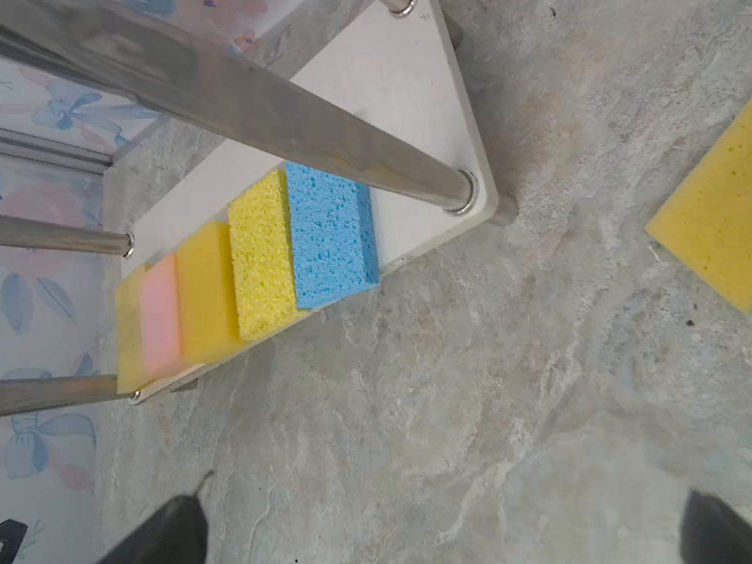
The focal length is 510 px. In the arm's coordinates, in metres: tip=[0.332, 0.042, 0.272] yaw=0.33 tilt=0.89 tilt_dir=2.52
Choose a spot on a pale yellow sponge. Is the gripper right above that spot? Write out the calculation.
Pale yellow sponge: at (262, 210)
Going straight down, the gripper lands at: (693, 404)
Offset right in the image ~ -0.313 m
Offset up in the image ~ 0.144 m
Image right, in the arm's axes = (cos(yaw), sin(yaw)) = (cos(0.33), sin(0.33)) = (0.946, 0.324)
Image up, in the arm's axes = (-sin(yaw), cos(yaw)) = (-0.324, 0.946)
Move = offset right * image right + offset up * image up = -0.313 * (0.946, 0.324) + 0.144 * (-0.324, 0.946) = (-0.343, 0.035) m
Target = tip + move = (0.332, 0.042) + (-0.343, 0.035) = (-0.011, 0.077) m
Length of the move = sqrt((-0.343)**2 + 0.035**2) = 0.345 m
Lined up (within 0.02 m)? 0.345 >= 0.02, so no
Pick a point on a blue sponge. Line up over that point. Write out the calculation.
Blue sponge: at (332, 232)
Going straight down, the gripper lands at: (693, 404)
Offset right in the image ~ -0.224 m
Offset up in the image ~ 0.114 m
Image right, in the arm's axes = (cos(yaw), sin(yaw)) = (cos(0.33), sin(0.33)) = (0.946, 0.324)
Image up, in the arm's axes = (-sin(yaw), cos(yaw)) = (-0.324, 0.946)
Move = offset right * image right + offset up * image up = -0.224 * (0.946, 0.324) + 0.114 * (-0.324, 0.946) = (-0.249, 0.035) m
Target = tip + move = (0.332, 0.042) + (-0.249, 0.035) = (0.083, 0.077) m
Length of the move = sqrt((-0.249)**2 + 0.035**2) = 0.251 m
Lined up already (within 0.02 m)? 0.251 >= 0.02, so no
